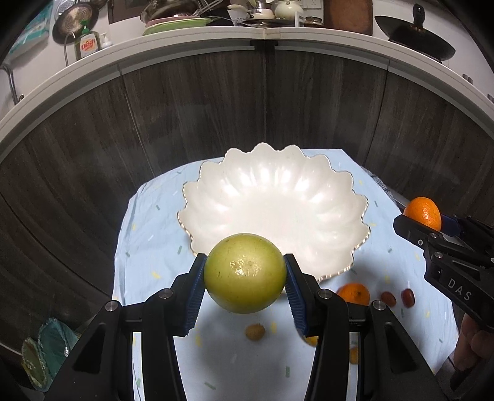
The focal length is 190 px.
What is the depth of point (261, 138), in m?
0.690
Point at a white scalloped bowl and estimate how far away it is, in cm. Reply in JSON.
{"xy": [287, 196], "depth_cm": 34.6}
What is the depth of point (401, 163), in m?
0.354
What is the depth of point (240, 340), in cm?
19.2
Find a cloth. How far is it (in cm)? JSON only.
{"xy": [222, 365], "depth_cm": 16.9}
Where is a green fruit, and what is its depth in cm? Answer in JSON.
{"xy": [244, 267], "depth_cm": 8.4}
